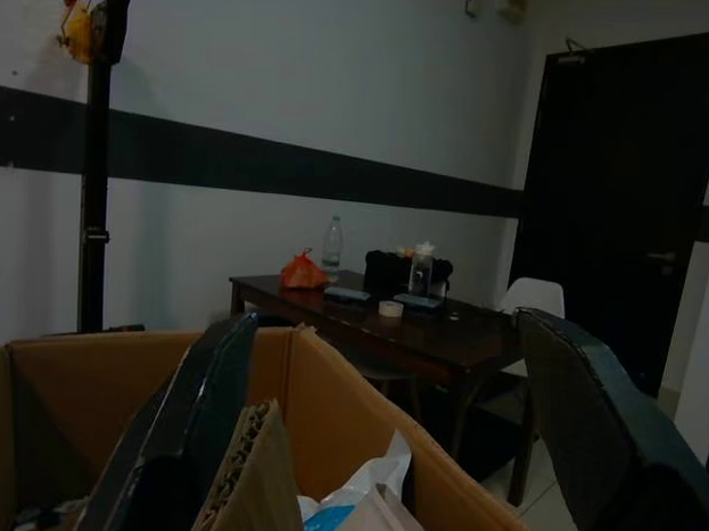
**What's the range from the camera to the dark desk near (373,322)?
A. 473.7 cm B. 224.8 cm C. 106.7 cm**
C. 106.7 cm

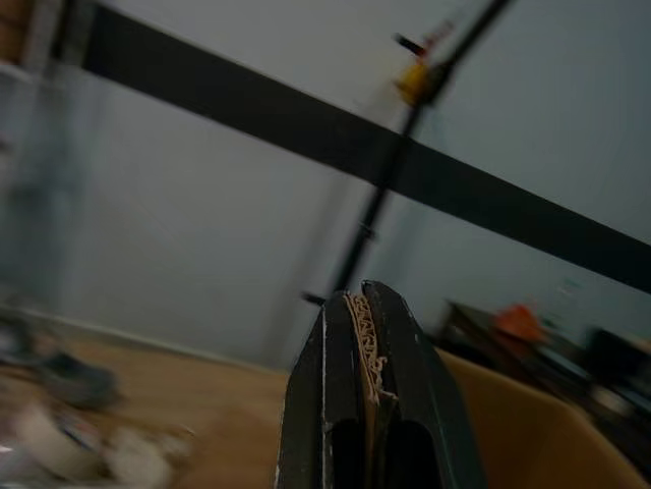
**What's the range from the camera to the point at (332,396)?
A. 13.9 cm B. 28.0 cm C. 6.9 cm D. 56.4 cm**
C. 6.9 cm

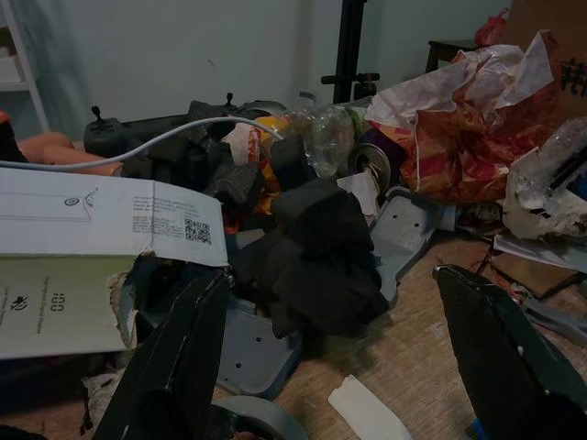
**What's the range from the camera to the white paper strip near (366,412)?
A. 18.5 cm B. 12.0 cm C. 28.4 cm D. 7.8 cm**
A. 18.5 cm

